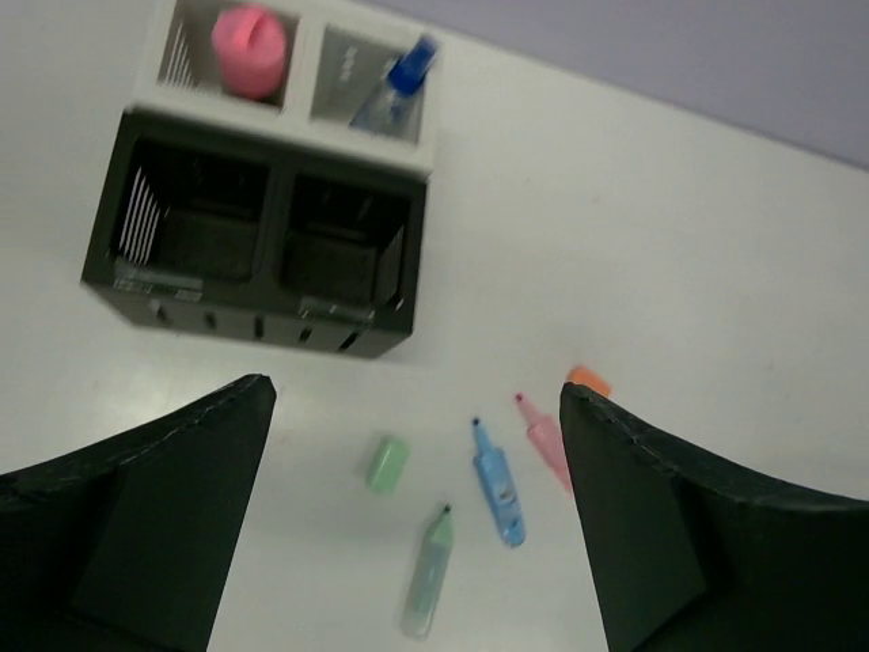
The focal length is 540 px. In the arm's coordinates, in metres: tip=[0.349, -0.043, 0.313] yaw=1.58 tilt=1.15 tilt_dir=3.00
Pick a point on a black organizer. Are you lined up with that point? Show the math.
Black organizer: at (231, 234)
Where the gripper would land if lowered straight down: (306, 435)
Error right in the image ≈ -0.071 m
Error up in the image ≈ 0.154 m
Image right, in the arm's axes = (cos(yaw), sin(yaw)) = (cos(1.58), sin(1.58)) = (-0.009, 1.000)
Image up, in the arm's axes = (-sin(yaw), cos(yaw)) = (-1.000, -0.009)
Move = error right × image right + error up × image up = -0.071 × (-0.009, 1.000) + 0.154 × (-1.000, -0.009) = (-0.153, -0.072) m
Goal = tip + move = (0.349, -0.043) + (-0.153, -0.072) = (0.196, -0.115) m
Length of the move = √((-0.153)² + (-0.072)²) = 0.169 m
Lined up (within 0.02 m)? 0.169 ≥ 0.02, so no
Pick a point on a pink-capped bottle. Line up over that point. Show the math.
Pink-capped bottle: at (545, 433)
Where the gripper would land if lowered straight down: (306, 435)
Error right in the image ≈ 0.210 m
Error up in the image ≈ 0.006 m
Image right, in the arm's axes = (cos(yaw), sin(yaw)) = (cos(1.58), sin(1.58)) = (-0.009, 1.000)
Image up, in the arm's axes = (-sin(yaw), cos(yaw)) = (-1.000, -0.009)
Move = error right × image right + error up × image up = 0.210 × (-0.009, 1.000) + 0.006 × (-1.000, -0.009) = (-0.008, 0.210) m
Goal = tip + move = (0.349, -0.043) + (-0.008, 0.210) = (0.341, 0.167) m
Length of the move = √((-0.008)² + 0.210²) = 0.210 m
Lined up before the move (within 0.02 m)? 0.210 ≥ 0.02, so no
